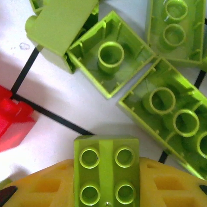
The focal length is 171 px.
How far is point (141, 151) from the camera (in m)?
0.10
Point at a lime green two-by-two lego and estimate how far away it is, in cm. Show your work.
Position in the image: (106, 170)
Endpoints: (74, 171), (139, 171)
Apparent size = 139 - 74 = 65 px
Physical size ≈ 3.0 cm
Depth = focal length * physical size / apparent size = 171 * 3.0 / 65 = 7.9 cm
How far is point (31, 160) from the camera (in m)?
0.10
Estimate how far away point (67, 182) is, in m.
0.07
